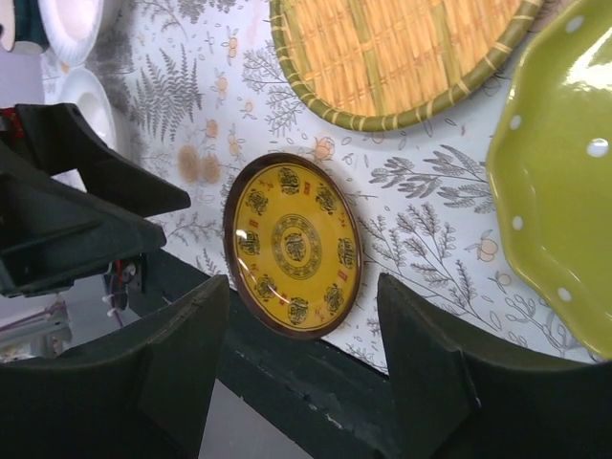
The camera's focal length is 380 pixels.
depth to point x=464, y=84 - 19 cm
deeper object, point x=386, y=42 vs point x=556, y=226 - point x=386, y=42
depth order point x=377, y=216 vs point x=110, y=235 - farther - point x=377, y=216
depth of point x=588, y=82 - 17 cm
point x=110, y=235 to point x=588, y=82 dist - 25 cm
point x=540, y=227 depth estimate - 19 cm
